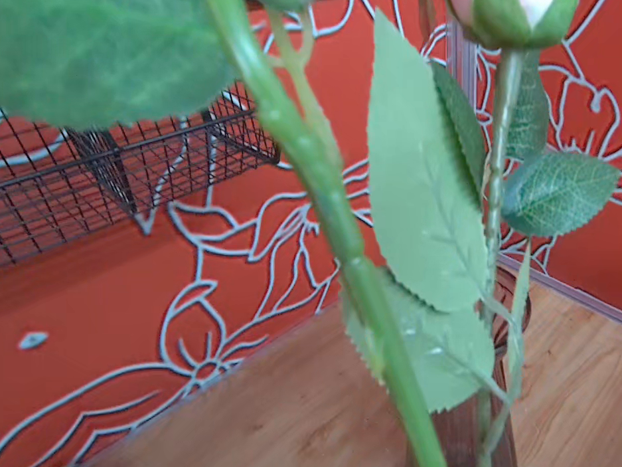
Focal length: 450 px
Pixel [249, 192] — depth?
~563 mm.
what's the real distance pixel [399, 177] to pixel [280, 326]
~553 mm.
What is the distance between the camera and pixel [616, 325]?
~499 mm.
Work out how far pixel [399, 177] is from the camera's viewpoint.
~106 mm.
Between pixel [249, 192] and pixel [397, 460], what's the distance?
~324 mm.
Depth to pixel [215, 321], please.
~585 mm.
